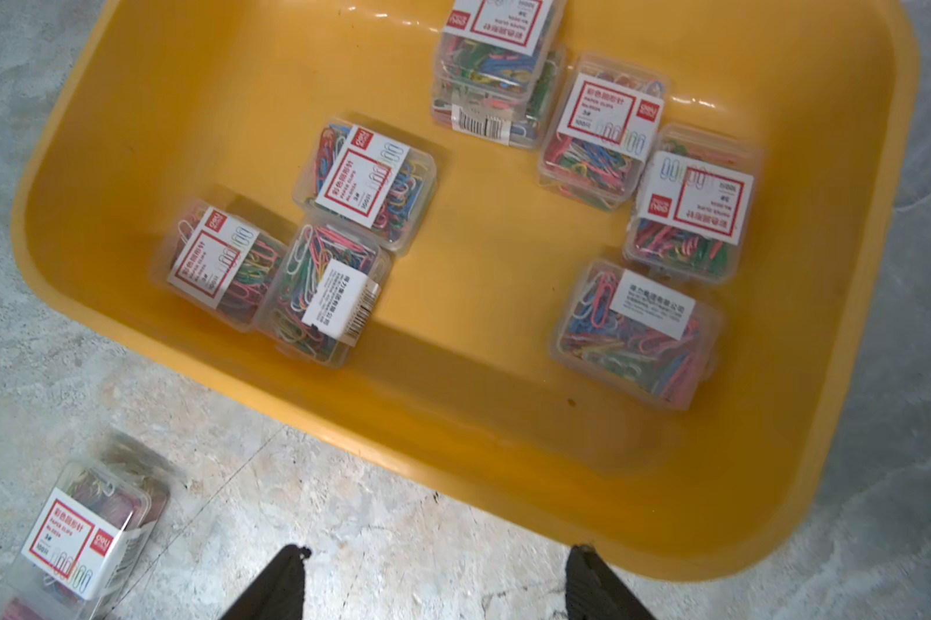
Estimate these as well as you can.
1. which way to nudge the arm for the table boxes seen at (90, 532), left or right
Left.
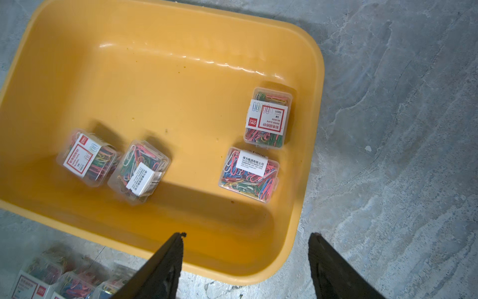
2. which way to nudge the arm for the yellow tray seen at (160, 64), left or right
Left.
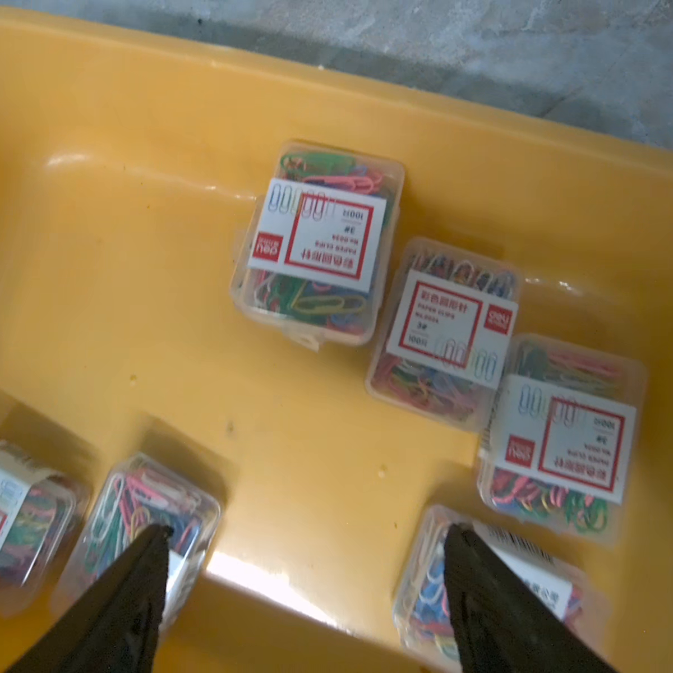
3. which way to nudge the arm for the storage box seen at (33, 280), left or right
Left.
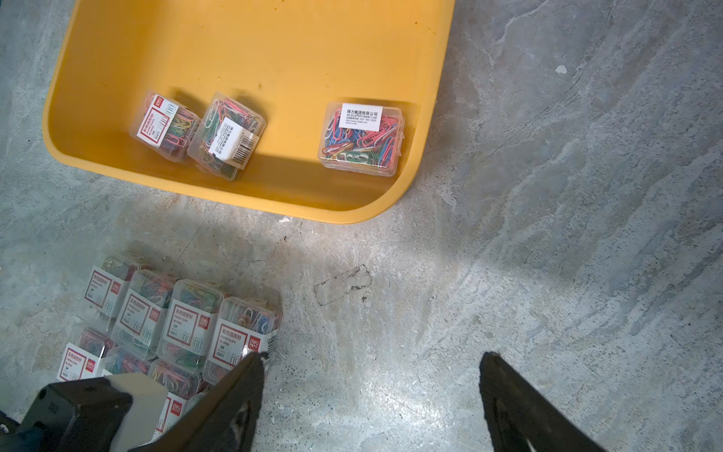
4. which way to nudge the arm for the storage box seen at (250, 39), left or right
Left.
